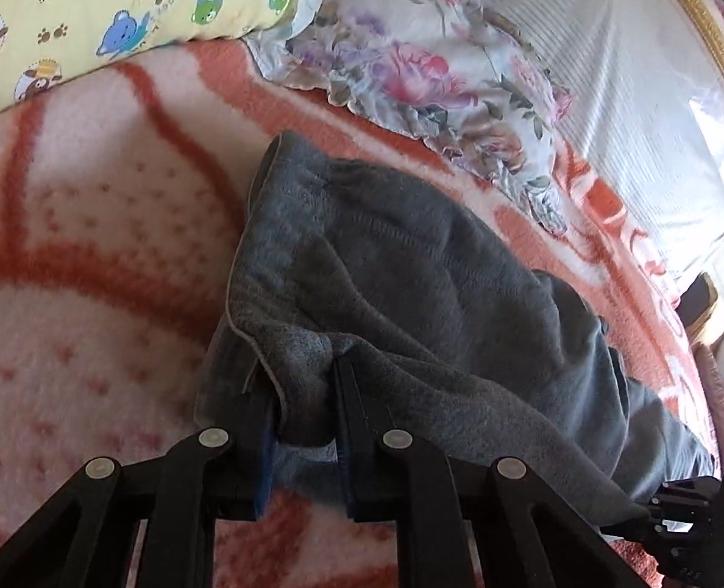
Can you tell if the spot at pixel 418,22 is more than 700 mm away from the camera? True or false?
False
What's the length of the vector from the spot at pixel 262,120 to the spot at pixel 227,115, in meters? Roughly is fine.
It comes to 0.03 m.
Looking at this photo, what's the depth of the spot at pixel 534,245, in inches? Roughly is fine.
14 in or so.
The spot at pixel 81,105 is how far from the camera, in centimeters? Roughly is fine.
Depth: 14 cm.
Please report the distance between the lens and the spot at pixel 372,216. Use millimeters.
Roughly 193 mm.
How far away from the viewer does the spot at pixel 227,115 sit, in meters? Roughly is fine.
Estimated at 0.22 m.
